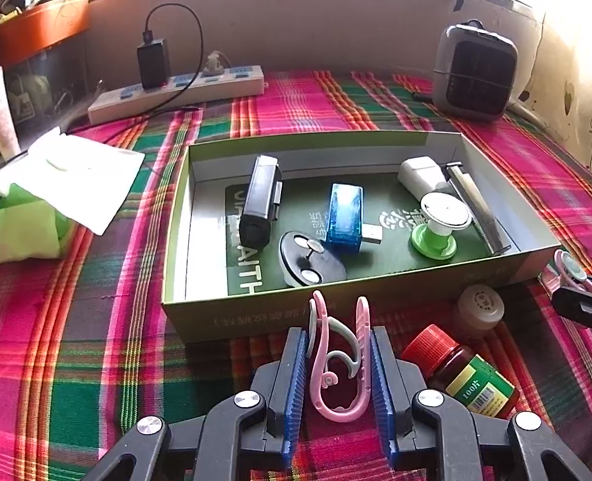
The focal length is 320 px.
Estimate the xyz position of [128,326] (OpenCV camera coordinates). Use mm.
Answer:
(-99, 48, 166)

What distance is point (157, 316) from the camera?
171 mm

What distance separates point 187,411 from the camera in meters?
0.13

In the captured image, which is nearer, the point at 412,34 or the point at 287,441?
the point at 287,441

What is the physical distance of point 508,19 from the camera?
437 mm

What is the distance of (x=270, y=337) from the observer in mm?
163

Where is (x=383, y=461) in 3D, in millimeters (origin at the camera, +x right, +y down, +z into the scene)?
(37, 99, 116)

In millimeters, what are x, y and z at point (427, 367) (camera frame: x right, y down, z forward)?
(57, 56, 126)

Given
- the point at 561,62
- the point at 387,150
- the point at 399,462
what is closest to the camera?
the point at 399,462

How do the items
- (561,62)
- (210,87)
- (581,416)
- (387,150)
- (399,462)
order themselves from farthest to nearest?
(561,62)
(210,87)
(387,150)
(581,416)
(399,462)

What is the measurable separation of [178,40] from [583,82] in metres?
0.78

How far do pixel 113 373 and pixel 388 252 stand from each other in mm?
182

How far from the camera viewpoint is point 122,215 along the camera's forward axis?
233mm

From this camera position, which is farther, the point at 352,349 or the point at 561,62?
the point at 561,62

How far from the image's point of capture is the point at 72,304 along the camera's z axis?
0.17 metres

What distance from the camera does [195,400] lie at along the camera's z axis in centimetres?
13.8

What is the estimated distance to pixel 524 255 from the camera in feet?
0.52

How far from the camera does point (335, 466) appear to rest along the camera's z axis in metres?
0.12

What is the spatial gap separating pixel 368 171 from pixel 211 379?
206mm

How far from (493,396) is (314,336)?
0.266ft

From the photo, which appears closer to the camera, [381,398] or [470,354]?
[381,398]

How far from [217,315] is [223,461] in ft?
0.30

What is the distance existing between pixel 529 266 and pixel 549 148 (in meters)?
0.34
